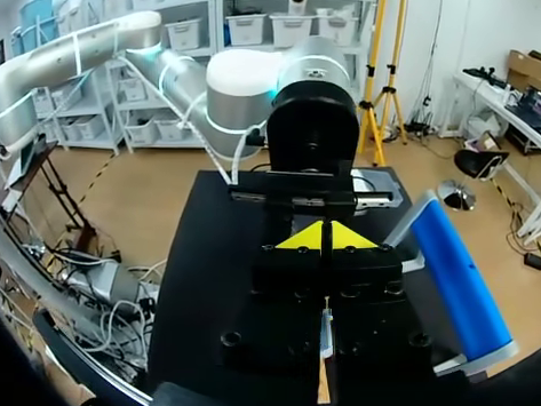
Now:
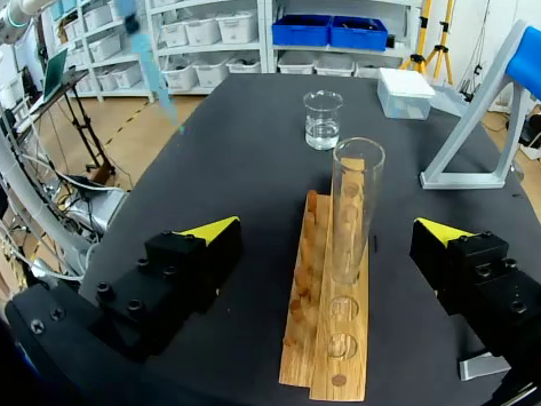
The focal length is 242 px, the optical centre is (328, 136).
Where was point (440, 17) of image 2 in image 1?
[388, 60]
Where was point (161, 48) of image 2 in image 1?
[122, 102]
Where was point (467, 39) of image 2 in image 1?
[415, 73]
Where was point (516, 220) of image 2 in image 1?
[431, 293]
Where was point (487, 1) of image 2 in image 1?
[435, 34]
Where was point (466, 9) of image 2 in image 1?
[413, 44]
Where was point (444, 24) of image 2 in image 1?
[391, 67]
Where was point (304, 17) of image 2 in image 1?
hidden
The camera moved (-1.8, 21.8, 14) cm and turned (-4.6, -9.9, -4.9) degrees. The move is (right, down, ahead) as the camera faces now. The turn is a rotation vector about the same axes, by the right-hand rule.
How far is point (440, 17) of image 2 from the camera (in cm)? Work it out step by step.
Same point in image 1: (388, 60)
Lens distortion: too large to triangulate
Estimated depth ~ 189.4 cm
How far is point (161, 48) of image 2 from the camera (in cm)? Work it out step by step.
Same point in image 1: (122, 102)
Lens distortion: too large to triangulate
Estimated depth ~ 184.4 cm
